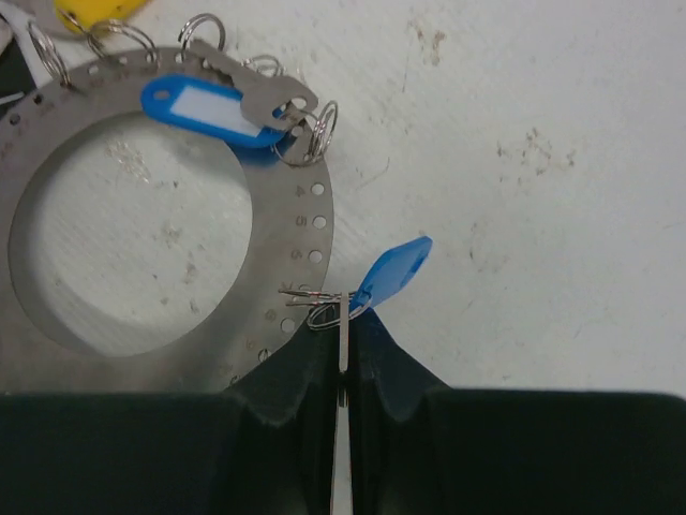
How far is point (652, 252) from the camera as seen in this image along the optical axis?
0.698ft

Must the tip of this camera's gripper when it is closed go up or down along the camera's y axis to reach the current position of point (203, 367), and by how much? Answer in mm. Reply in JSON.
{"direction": "down", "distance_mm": 23}

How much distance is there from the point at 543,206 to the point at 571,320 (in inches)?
2.07

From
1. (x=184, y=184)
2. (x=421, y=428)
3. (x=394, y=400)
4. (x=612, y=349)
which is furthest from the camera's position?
(x=612, y=349)

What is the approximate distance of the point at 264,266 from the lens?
179mm

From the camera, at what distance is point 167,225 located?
184 millimetres

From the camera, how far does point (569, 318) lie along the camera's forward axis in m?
0.206

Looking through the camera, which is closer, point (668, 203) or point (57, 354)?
point (57, 354)

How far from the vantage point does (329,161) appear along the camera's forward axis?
0.193 m

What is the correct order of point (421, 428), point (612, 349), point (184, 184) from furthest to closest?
point (612, 349) → point (184, 184) → point (421, 428)

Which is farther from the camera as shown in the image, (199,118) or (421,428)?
(199,118)

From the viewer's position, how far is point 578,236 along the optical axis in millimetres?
208

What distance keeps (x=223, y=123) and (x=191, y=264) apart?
5.7cm

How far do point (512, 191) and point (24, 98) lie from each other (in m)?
0.198

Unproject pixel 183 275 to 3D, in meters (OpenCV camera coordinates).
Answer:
(-0.063, 0.007, 0.184)

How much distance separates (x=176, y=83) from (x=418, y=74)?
0.100 metres

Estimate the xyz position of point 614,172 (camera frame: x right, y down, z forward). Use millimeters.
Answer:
(126, -39, 211)

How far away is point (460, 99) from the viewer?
0.661 ft

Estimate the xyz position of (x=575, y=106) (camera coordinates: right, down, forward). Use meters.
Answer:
(0.106, -0.069, 0.209)

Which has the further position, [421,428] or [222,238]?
[222,238]

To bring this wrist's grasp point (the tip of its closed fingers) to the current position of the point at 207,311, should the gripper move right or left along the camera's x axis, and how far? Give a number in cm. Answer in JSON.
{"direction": "left", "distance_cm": 5.4}

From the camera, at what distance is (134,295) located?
0.596ft

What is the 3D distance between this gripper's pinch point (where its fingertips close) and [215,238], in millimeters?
68

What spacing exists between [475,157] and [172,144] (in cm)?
12.6

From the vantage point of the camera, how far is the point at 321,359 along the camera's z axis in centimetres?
9.6

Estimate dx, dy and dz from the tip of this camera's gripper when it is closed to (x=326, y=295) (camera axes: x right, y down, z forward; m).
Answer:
(-0.007, -0.003, 0.034)

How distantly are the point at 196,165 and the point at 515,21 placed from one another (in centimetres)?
15.3
